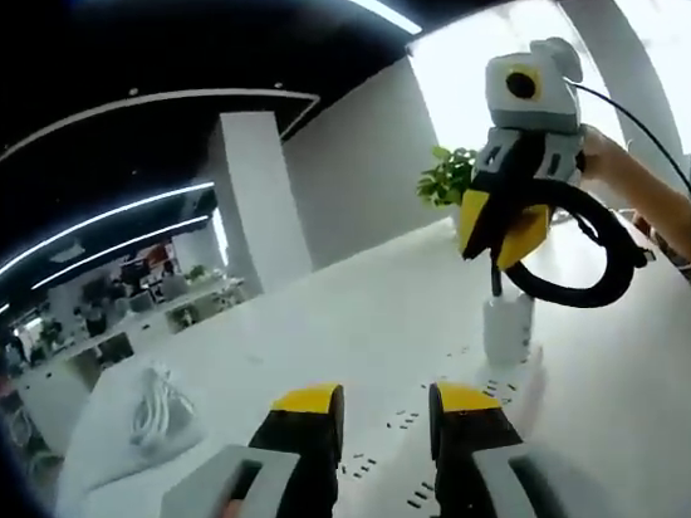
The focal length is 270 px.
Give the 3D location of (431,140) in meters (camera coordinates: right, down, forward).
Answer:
(0.785, -1.131, 2.234)

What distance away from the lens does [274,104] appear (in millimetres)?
2697

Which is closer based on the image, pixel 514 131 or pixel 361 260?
pixel 514 131

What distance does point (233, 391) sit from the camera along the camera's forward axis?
0.980ft

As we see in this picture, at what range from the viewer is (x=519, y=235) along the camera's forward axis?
0.129m

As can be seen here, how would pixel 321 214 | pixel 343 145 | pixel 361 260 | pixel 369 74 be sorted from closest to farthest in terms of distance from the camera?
pixel 361 260
pixel 369 74
pixel 343 145
pixel 321 214

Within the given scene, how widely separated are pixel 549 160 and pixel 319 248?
142.14 inches

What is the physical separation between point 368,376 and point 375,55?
3126mm

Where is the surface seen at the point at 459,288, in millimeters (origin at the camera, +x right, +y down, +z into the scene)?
(192, 50, 420)

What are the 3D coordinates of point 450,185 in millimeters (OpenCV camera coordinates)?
(379, -273, 893)

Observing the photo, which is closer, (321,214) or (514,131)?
(514,131)

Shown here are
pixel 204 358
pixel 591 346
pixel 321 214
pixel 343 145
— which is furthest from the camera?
pixel 321 214

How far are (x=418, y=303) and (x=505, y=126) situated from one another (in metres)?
0.308

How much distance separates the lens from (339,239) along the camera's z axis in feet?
11.184

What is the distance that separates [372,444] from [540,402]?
0.408 feet

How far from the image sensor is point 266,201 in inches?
103.71

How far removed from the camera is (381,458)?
12.3cm

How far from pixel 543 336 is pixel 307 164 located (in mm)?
3543

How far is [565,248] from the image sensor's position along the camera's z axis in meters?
0.406

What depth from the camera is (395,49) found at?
83.51 inches

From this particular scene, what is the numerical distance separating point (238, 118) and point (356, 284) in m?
2.640

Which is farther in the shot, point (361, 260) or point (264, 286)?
point (264, 286)

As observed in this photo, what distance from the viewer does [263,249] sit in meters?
2.580
